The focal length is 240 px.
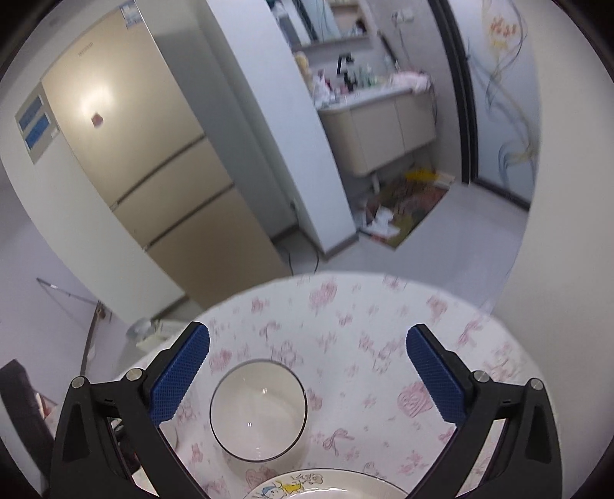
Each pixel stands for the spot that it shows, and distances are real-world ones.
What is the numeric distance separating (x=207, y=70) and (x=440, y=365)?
1570 millimetres

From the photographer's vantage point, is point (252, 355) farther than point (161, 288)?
No

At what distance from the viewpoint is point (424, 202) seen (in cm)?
150.9

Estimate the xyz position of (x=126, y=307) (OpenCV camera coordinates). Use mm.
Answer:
(-1462, 408, 1472)

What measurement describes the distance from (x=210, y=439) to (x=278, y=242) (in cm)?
159.2

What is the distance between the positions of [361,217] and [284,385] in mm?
1514

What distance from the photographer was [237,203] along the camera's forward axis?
3.192ft

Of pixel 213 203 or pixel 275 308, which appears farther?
pixel 213 203

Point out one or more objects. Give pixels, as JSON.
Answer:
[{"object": "plate", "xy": [319, 488]}, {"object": "glass bowl", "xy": [259, 409]}]

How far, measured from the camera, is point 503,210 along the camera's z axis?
117.3cm

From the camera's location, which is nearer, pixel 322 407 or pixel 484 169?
pixel 322 407

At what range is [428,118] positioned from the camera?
1194mm

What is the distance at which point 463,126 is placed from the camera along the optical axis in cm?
118.3

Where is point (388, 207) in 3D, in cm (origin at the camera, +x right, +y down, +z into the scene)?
(59.3, -35.4, 159.8)

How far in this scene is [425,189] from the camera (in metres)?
1.613

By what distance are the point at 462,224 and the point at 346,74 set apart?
124.6 centimetres

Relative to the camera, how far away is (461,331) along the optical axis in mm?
233

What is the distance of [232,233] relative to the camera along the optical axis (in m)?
1.038
